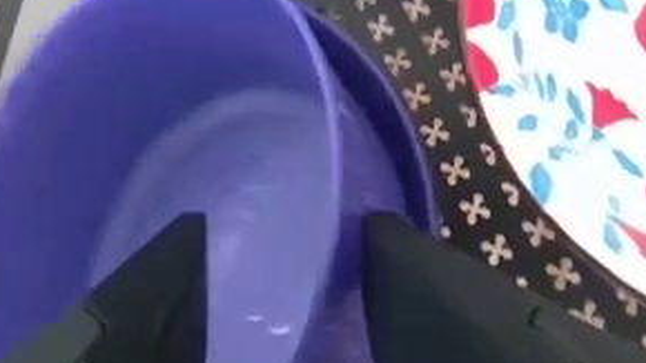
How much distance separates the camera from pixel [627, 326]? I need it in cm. 18.3 cm
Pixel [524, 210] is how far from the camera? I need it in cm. 19.2 cm
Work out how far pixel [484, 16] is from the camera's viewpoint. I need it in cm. 13.5 cm
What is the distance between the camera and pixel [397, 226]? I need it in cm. 10.1 cm
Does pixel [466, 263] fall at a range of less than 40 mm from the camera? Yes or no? no
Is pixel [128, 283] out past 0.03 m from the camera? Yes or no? yes
